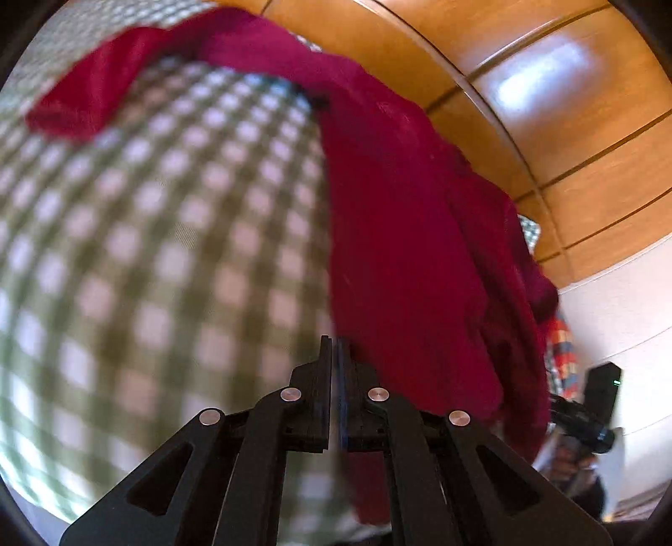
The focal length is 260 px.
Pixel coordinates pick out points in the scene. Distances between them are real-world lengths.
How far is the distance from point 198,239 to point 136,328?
0.045 meters

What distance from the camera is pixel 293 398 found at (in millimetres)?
72

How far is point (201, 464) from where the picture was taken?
0.144 feet

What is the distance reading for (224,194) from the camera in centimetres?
11.2

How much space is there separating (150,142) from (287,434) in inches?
5.54

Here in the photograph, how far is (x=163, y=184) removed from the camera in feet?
0.302

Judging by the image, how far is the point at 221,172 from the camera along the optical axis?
11.4 centimetres

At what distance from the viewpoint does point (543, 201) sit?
565 millimetres

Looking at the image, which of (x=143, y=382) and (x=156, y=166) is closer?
(x=143, y=382)

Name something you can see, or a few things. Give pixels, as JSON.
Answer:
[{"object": "dark red garment", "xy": [399, 235]}]

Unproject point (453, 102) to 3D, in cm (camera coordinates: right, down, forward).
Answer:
(25.3, -38.0, 41.0)

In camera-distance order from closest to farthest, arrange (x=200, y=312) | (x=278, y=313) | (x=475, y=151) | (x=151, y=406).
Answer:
(x=151, y=406) < (x=200, y=312) < (x=278, y=313) < (x=475, y=151)

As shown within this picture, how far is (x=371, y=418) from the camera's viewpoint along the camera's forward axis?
0.070 metres

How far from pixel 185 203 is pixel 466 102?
22.74 inches

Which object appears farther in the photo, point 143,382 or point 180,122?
point 180,122

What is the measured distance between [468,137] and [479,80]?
0.500 ft

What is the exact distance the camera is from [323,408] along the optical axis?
0.240ft

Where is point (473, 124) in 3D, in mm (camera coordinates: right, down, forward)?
(312, -354, 441)
